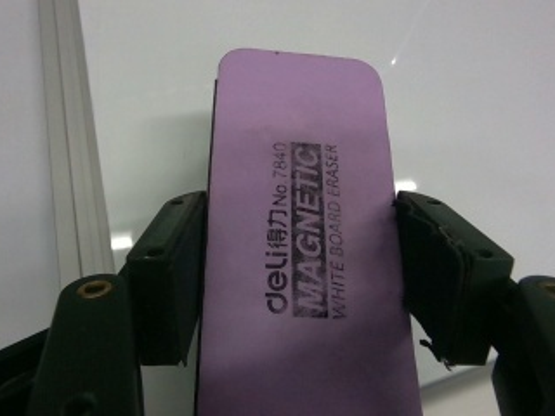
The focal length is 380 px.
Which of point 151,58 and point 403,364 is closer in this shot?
point 403,364

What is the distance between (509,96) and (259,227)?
16.9 centimetres

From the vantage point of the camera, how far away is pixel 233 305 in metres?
0.078

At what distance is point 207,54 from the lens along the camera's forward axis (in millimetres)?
176

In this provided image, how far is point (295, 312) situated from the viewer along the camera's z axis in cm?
7.9

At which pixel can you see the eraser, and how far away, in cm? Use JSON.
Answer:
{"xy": [300, 234], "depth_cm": 8.6}

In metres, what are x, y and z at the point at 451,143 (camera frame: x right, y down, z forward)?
(0.079, -0.029, 0.172)

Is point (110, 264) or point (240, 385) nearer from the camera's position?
point (240, 385)

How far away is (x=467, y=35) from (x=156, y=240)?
207 millimetres

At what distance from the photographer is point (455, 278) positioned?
6.9cm

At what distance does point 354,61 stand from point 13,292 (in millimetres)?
134

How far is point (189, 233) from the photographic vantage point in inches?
3.04

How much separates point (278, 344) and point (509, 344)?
0.135 feet

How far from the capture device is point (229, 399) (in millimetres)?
73

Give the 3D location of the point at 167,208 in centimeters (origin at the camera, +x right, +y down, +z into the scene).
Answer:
(-2.5, 0.0, 8.5)

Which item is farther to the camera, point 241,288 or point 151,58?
point 151,58

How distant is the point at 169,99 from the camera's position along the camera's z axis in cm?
16.2

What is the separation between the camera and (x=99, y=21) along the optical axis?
176 millimetres
